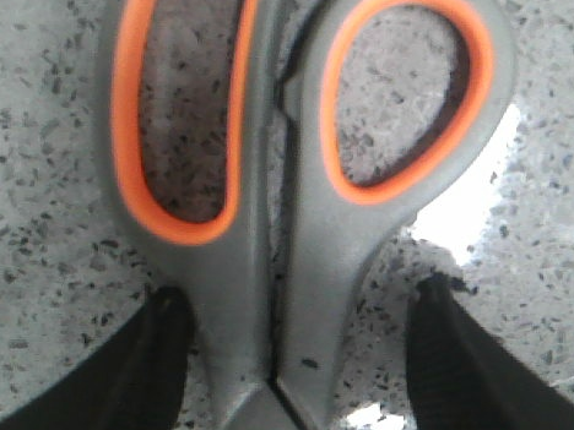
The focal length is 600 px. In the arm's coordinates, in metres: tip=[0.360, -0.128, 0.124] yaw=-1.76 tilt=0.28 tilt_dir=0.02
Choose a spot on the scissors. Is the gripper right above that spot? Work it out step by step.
Scissors: at (270, 409)
Going straight down, the gripper lands at: (303, 329)
Error right in the image ≈ -0.005 m
Error up in the image ≈ -0.016 m
Image right, in the arm's axes = (cos(yaw), sin(yaw)) = (cos(-1.76), sin(-1.76)) = (-0.188, -0.982)
Image up, in the arm's axes = (-sin(yaw), cos(yaw)) = (0.982, -0.188)
Move = error right * image right + error up * image up = -0.005 * (-0.188, -0.982) + (-0.016) * (0.982, -0.188) = (-0.015, 0.008) m
New position = tip + move = (0.360, -0.128) + (-0.015, 0.008) = (0.345, -0.120) m
Length of the move = sqrt((-0.015)^2 + 0.008^2) = 0.017 m
Lined up (within 0.02 m)? 0.017 < 0.02, so yes
